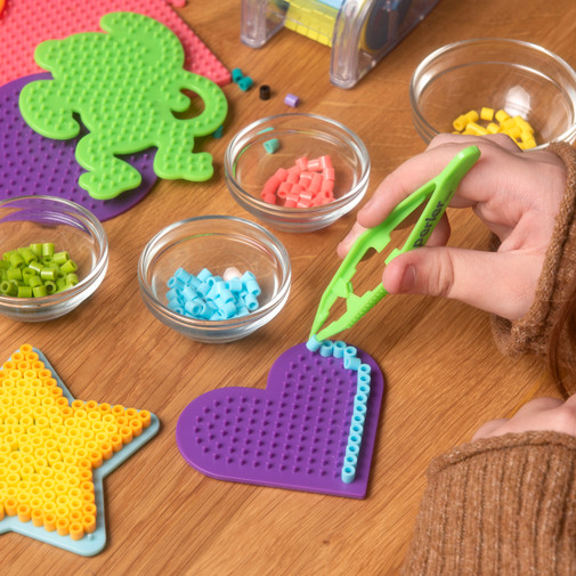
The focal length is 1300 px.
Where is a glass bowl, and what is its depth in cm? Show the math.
Position in the image: (217, 259)
Edges: (138, 269), (291, 273)
Size in the image = √((291 − 138)² + (273 − 269)²) = 153 px
True size ≈ 6.5 cm
Depth = focal length × true size ÷ size in the image = 1300 × 6.5 ÷ 153 = 55.2 cm
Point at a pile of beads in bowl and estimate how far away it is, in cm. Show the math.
Position in the image: (213, 294)
Edges: (167, 293), (259, 294)
Size in the image = √((259 − 167)² + (294 − 293)²) = 92 px
True size ≈ 3.8 cm
Depth = focal length × true size ÷ size in the image = 1300 × 3.8 ÷ 92 = 53.7 cm
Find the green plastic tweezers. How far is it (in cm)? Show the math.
Position in the image: (381, 240)
Edges: (310, 338), (475, 146)
Size in the image = √((475 − 310)² + (338 − 146)²) = 253 px
True size ≈ 9.8 cm
Depth = focal length × true size ÷ size in the image = 1300 × 9.8 ÷ 253 = 50.4 cm
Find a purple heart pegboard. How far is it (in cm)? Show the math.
Position in the image: (285, 427)
Edges: (178, 445), (379, 411)
Size in the image = √((379 − 178)² + (445 − 411)²) = 204 px
True size ≈ 7.9 cm
Depth = focal length × true size ÷ size in the image = 1300 × 7.9 ÷ 204 = 50.3 cm
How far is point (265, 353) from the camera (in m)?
0.53
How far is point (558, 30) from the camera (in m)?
0.66
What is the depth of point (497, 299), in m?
0.50
